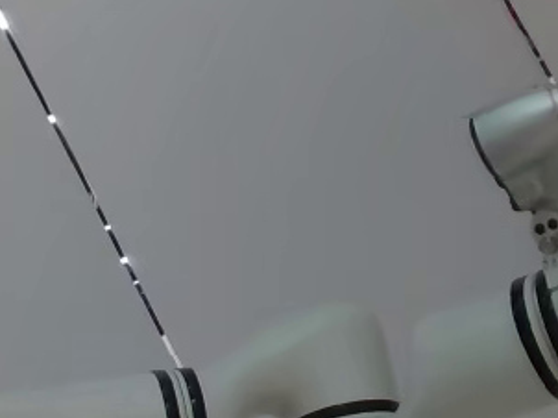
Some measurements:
Q1. In this picture, how far from the camera is pixel 93,21?
(a) 96.2cm
(b) 159.3cm
(c) 35.1cm
(d) 58.1cm
A1. a

Q2. In this picture, how far from the camera is pixel 453,159?
(a) 180.1cm
(b) 52.5cm
(c) 333.8cm
(d) 97.2cm
A2. d

Q3. In this picture, how far from the camera is pixel 305,276?
(a) 36.5cm
(b) 93.6cm
(c) 58.4cm
A3. b

Q4. In this picture, how far from the camera is pixel 477,243?
(a) 283.7cm
(b) 488.8cm
(c) 164.7cm
(d) 95.6cm
A4. d

Q5. In this picture, how far from the camera is pixel 72,361?
(a) 44.0cm
(b) 89.4cm
(c) 181.9cm
A5. b

